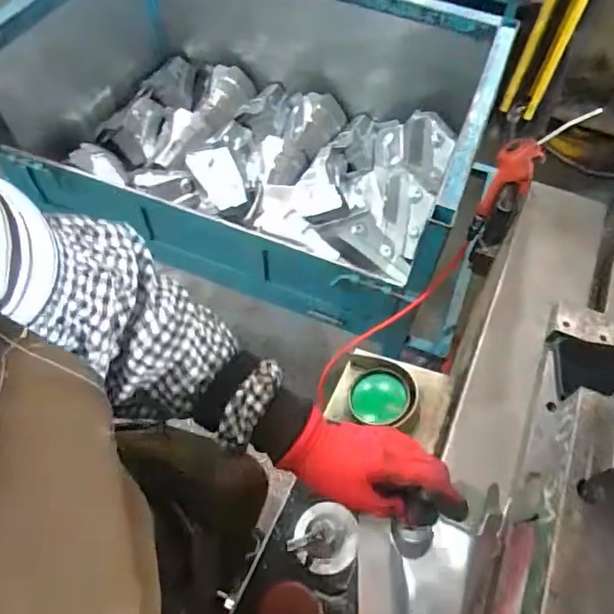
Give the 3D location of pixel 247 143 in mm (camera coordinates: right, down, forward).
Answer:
(-151, -421, 1304)

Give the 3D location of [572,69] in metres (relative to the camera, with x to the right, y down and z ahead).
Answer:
(1.249, -1.120, 2.307)

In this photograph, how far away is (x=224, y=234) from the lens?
1056 mm

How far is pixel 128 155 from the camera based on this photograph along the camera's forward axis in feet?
4.23

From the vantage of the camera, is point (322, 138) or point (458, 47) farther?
point (322, 138)

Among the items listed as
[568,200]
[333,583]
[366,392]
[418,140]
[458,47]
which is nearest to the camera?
[333,583]

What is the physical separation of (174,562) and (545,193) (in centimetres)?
68.4

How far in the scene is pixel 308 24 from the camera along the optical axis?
48.85 inches

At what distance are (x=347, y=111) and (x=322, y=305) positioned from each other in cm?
63.6

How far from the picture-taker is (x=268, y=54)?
1.40 meters

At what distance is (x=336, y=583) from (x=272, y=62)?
1.34 meters

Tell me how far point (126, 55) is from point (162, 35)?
0.16 m

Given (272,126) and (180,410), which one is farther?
(272,126)

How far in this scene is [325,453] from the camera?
0.41 m

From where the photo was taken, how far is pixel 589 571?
1.262ft

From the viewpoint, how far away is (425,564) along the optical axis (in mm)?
440

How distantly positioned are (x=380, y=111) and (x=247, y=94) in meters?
0.38

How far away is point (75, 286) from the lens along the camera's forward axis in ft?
1.03

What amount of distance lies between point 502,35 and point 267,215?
2.165ft

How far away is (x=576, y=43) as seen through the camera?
2.21 m

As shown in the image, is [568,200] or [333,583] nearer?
[333,583]

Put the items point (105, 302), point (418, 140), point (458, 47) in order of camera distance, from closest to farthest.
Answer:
1. point (105, 302)
2. point (458, 47)
3. point (418, 140)

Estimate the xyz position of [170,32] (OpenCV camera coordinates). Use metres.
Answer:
(-0.386, -0.783, 1.444)
